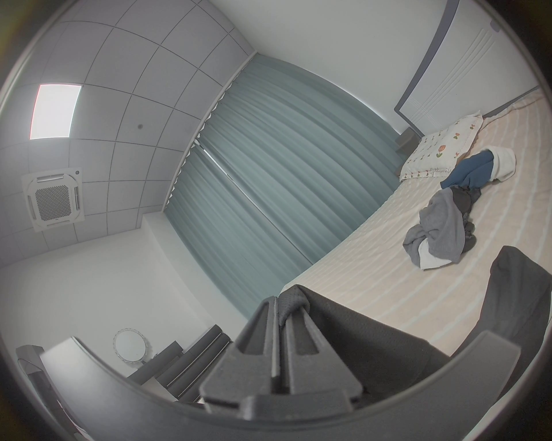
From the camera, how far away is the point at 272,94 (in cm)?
150.3

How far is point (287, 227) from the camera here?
67.96 inches

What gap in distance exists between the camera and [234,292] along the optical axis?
2250mm

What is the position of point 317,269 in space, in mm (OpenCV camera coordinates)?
(337, 395, 1145)

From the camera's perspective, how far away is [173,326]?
5.668 ft

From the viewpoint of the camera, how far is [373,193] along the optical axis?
133.1 centimetres

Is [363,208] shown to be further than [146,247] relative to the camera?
No

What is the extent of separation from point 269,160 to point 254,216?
69.4 centimetres

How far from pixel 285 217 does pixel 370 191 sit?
96.8 centimetres

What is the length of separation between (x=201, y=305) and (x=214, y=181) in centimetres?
191.8

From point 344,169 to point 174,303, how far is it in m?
3.120

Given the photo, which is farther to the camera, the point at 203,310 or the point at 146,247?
the point at 146,247

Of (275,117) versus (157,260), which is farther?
(157,260)

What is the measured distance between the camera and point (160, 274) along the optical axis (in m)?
2.167

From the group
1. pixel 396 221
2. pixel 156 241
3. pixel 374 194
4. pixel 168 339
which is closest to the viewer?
pixel 396 221

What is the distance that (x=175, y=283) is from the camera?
7.026 ft

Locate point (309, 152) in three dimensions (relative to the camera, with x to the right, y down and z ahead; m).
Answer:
(0.365, -0.726, 1.495)

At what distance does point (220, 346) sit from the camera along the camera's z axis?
170.1 cm

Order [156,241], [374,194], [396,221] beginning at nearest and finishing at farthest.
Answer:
[396,221]
[374,194]
[156,241]

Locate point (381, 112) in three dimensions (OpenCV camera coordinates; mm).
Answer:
(1051, -1064, 1066)

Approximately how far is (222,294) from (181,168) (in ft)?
7.598

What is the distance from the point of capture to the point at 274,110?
1538 millimetres

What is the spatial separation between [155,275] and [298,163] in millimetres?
2889
